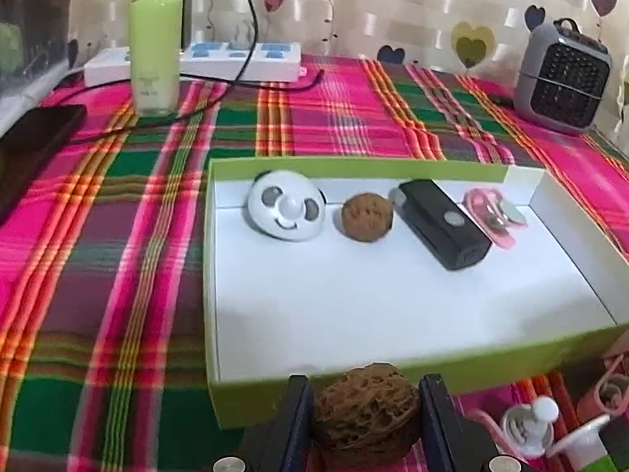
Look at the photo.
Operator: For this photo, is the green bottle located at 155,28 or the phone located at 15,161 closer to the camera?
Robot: The phone.
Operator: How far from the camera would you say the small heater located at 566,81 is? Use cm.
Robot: ~42.1 cm.
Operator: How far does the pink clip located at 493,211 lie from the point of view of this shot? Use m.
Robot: ~0.267 m.
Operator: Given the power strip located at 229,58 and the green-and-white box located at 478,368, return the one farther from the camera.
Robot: The power strip.
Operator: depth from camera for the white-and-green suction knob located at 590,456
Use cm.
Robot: ~14.7 cm.
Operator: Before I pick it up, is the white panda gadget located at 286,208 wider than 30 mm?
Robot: Yes.
